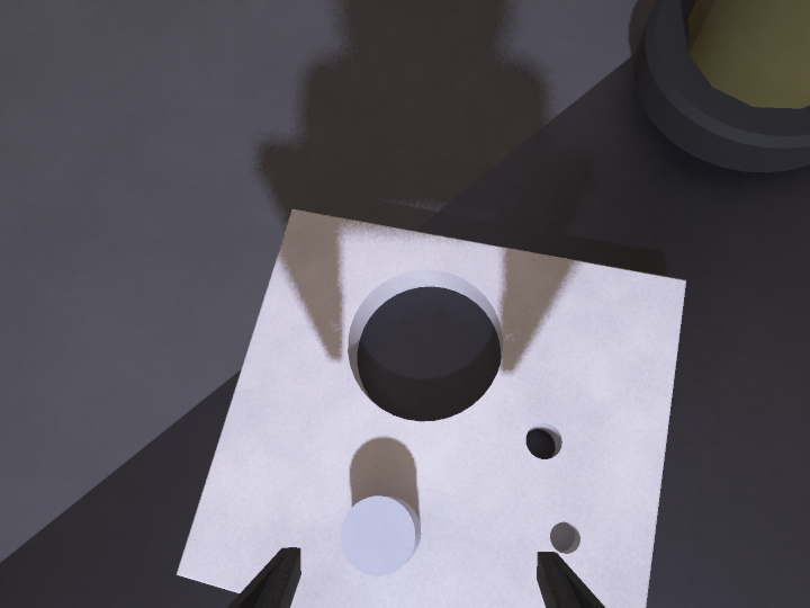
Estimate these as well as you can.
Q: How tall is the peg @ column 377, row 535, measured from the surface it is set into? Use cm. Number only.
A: 1.9
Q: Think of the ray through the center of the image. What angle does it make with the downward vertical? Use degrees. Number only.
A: 19
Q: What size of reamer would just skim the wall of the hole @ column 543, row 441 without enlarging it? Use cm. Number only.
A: 1.1
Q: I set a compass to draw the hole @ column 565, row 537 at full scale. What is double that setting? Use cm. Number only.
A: 0.9
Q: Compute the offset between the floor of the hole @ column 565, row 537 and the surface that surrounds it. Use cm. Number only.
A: 1.1
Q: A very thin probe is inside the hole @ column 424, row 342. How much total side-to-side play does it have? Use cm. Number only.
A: 5.3
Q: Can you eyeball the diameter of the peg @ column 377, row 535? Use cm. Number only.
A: 2.1
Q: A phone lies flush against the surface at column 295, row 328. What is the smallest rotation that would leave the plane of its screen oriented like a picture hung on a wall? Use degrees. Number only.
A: 90
